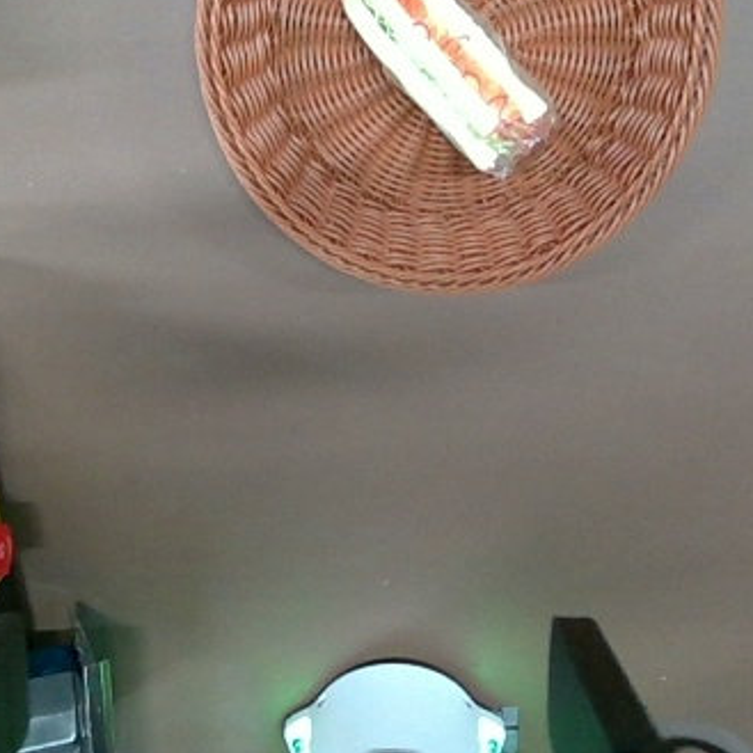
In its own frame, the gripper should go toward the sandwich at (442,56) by 57 millimeters right and 152 millimeters up.
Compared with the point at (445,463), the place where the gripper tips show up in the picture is lower.
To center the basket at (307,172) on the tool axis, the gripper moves 19 millimeters left and 94 millimeters up.
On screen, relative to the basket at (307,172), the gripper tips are lower.
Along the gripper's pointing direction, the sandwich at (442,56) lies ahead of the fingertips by 331 millimeters.
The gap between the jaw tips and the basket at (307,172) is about 429 millimeters.
